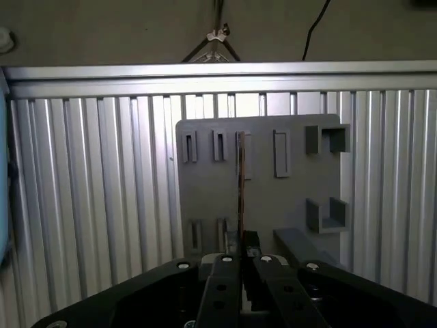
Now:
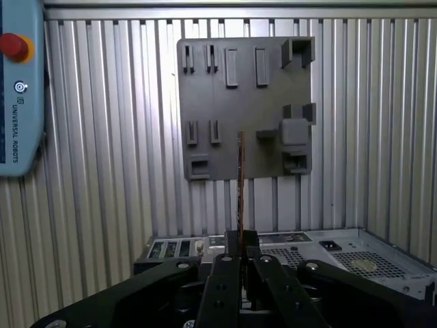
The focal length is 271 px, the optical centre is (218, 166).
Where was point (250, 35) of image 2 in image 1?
[266, 112]
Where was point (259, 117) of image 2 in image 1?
[277, 212]
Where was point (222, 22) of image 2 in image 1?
[233, 95]
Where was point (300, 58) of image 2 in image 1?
[328, 140]
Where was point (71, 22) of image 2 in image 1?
[44, 100]
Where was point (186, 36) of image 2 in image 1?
[188, 116]
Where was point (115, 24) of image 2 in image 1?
[99, 100]
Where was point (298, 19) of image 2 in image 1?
[325, 91]
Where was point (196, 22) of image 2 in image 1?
[200, 95]
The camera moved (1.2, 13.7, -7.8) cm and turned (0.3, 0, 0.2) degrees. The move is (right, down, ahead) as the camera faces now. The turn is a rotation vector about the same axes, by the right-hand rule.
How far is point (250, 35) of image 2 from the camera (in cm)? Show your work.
Same point in image 1: (266, 112)
Lens distortion: small
Without the rotation = (266, 112) rotated by (-0.3, 0, -0.2) degrees = (266, 113)
Disparity in y = 113 - 35 = 78 px
Pixels from centre = 113 - 166 = -53 px
Depth = (focal length * move down - pixels from centre * move ahead) / disparity = (271 * 13.7 - (-53) * (-7.8)) / 78 = (3712.7 - 413.4) / 78 = 3299.3 / 78 = 42.3 cm
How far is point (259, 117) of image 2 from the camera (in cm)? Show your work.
Same point in image 1: (277, 212)
Lens distortion: small
Without the rotation = (277, 212) rotated by (-0.3, 0, -0.2) degrees = (277, 213)
Disparity in y = 213 - 117 = 96 px
Pixels from centre = 213 - 166 = 47 px
Depth = (focal length * move down - pixels from centre * move ahead) / disparity = (271 * 13.7 - 47 * (-7.8)) / 96 = (3712.7 - (-366.6)) / 96 = 4079.3 / 96 = 42.5 cm
